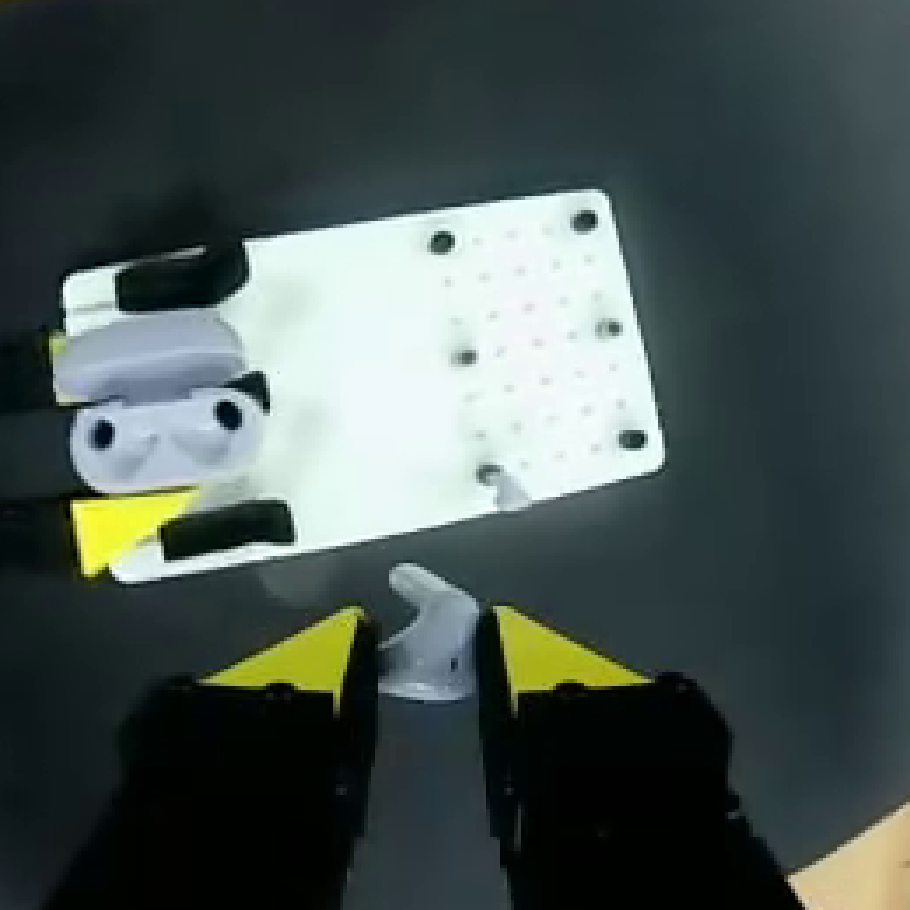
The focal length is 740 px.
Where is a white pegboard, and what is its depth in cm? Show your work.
Pixel: (449, 358)
Edges: (341, 229), (394, 533)
Size in pixels = sqrt((394 - 341)**2 + (533 - 229)**2) = 309 px
Actual size ~ 15.6 cm
Depth = focal length * actual size / size in pixels = 740 * 15.6 / 309 = 37.4 cm
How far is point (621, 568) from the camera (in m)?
0.39
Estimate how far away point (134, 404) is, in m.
0.17
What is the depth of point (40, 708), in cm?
31.6
